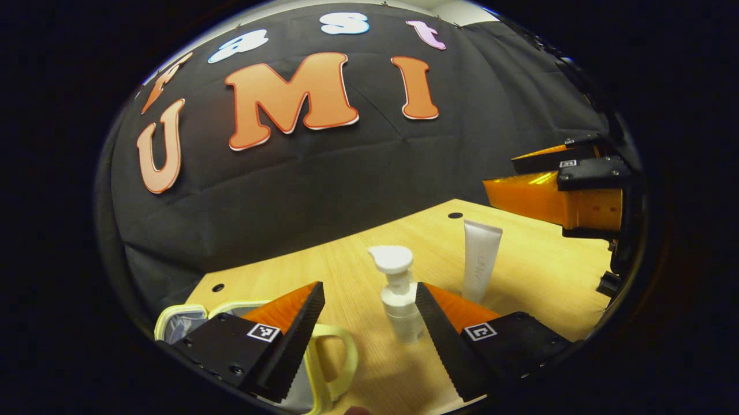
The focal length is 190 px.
depth from camera for the white tube at 480,259
In cm, please. Format: JSON
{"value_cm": 20.2}
what depth is the surface at 350,135 at
In cm, please. Format: JSON
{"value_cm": 53.7}
For the surface at 415,317 and the surface at 481,91, which is farther from the camera? Format: JSON
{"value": "surface at 481,91"}
Give me the depth of the white pump bottle at 399,302. In cm, please. Format: JSON
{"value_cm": 16.5}
Can you measure the white tube at 480,259 to the white pump bottle at 399,302? In cm, please. Format: JSON
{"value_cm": 12.6}
Looking at this photo, what's the depth of the surface at 258,246? In cm, please. Format: JSON
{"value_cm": 56.4}
